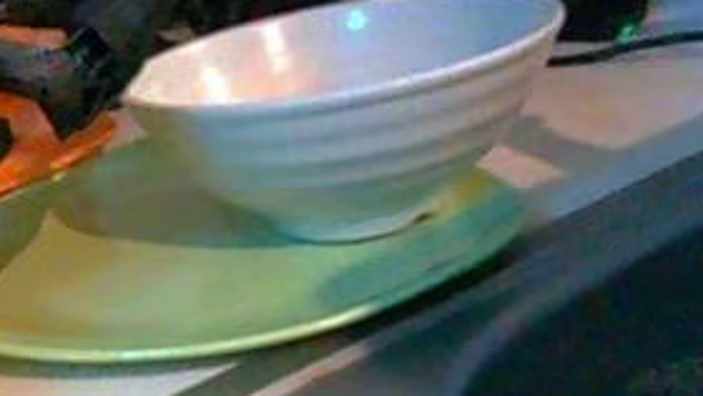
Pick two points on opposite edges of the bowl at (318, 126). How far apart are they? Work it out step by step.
Physical size ≈ 12.2 cm
Edges: (164, 152), (528, 91)
Size in pixels = √((528 - 164)² + (152 - 91)²) = 369 px
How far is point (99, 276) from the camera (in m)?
0.38
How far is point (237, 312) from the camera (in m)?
0.33
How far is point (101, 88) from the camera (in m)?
0.34
